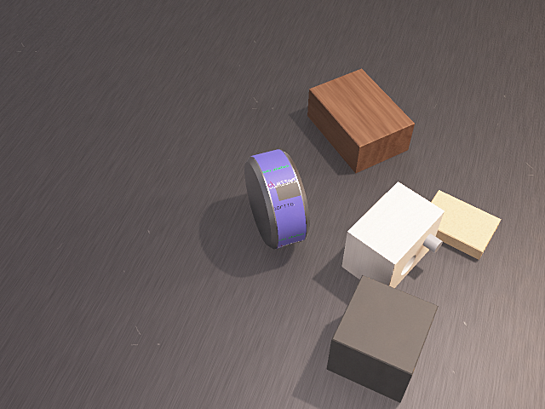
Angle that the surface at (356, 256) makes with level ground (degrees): 90
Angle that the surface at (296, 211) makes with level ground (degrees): 57
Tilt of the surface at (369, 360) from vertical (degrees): 1
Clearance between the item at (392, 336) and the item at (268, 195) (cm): 6.5
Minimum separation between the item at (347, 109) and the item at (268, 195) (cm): 7.8
